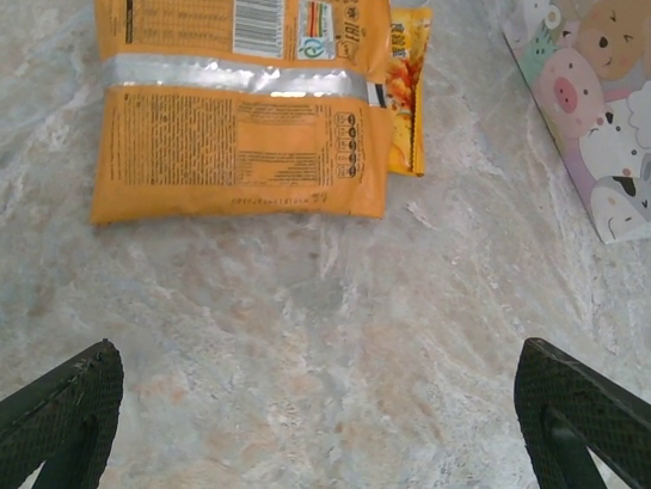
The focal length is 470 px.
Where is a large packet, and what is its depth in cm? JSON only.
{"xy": [237, 95], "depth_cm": 25.8}
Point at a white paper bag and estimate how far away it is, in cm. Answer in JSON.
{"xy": [625, 72], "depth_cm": 29.8}
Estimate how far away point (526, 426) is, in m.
0.09
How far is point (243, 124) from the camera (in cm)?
25.8
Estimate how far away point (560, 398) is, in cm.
7.8
